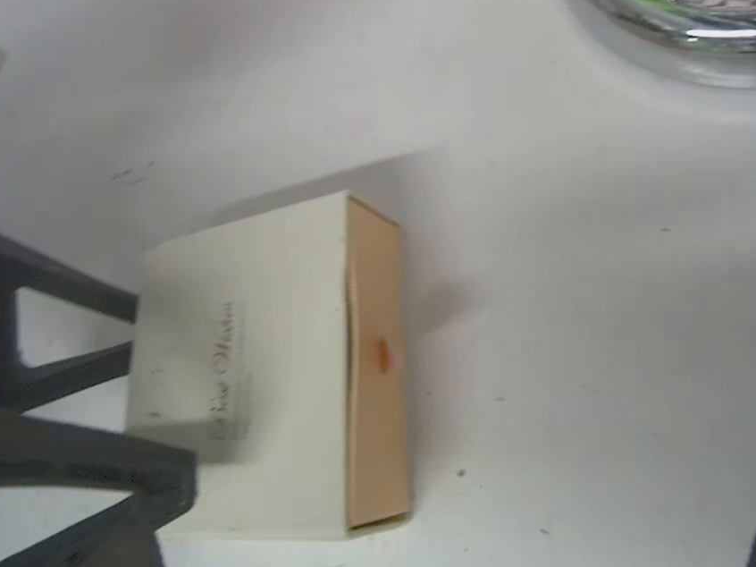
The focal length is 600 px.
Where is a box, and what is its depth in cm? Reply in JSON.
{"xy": [267, 381], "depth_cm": 17.5}
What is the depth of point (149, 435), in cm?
18.8
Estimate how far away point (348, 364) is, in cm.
16.7
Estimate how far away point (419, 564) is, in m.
0.173
